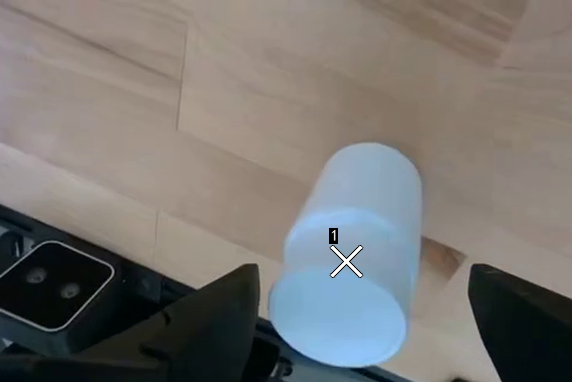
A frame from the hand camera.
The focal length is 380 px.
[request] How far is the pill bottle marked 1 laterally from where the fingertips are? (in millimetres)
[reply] 6 mm left.
